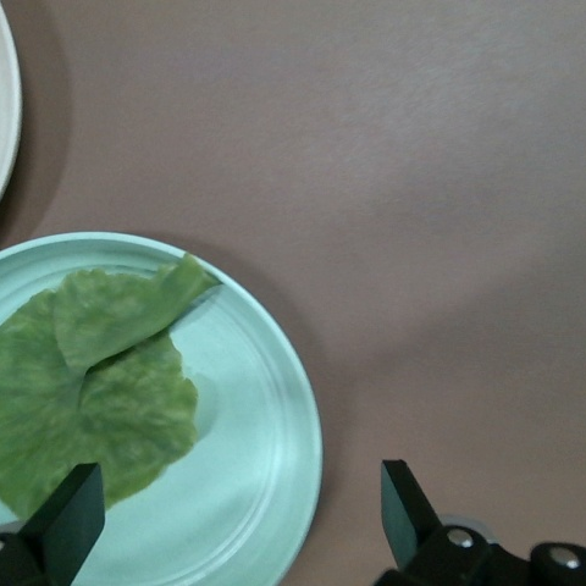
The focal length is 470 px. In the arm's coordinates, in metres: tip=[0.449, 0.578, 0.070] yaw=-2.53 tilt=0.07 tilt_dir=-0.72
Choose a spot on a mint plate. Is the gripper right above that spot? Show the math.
Mint plate: pixel (260, 429)
Going straight down, the gripper lands at: (251, 418)
Offset right in the picture ≈ 0.005 m
Offset up in the picture ≈ -0.005 m
Picture right, in the arm's axes = (cos(yaw), sin(yaw)) = (cos(-2.53), sin(-2.53)) = (-0.819, -0.574)
Picture up, in the arm's axes = (-sin(yaw), cos(yaw)) = (0.574, -0.819)
Move = offset right × picture right + offset up × picture up = 0.005 × (-0.819, -0.574) + (-0.005) × (0.574, -0.819) = (-0.007, 0.001) m
Target = tip + move = (0.449, 0.578) + (-0.007, 0.001) = (0.442, 0.579) m
Distance to move = √((-0.007)² + 0.001²) = 0.007 m
Lined up (within 0.02 m)? 0.007 < 0.02, so yes
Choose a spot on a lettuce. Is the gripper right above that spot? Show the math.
Lettuce: pixel (76, 385)
Going straight down, the gripper lands at: (251, 418)
Offset right in the picture ≈ -0.076 m
Offset up in the picture ≈ 0.018 m
Picture right, in the arm's axes = (cos(yaw), sin(yaw)) = (cos(-2.53), sin(-2.53)) = (-0.819, -0.574)
Picture up, in the arm's axes = (-sin(yaw), cos(yaw)) = (0.574, -0.819)
Move = offset right × picture right + offset up × picture up = -0.076 × (-0.819, -0.574) + 0.018 × (0.574, -0.819) = (0.073, 0.029) m
Target = tip + move = (0.449, 0.578) + (0.073, 0.029) = (0.522, 0.607) m
Distance to move = √(0.073² + 0.029²) = 0.079 m
Lined up (within 0.02 m)? 0.079 ≥ 0.02, so no
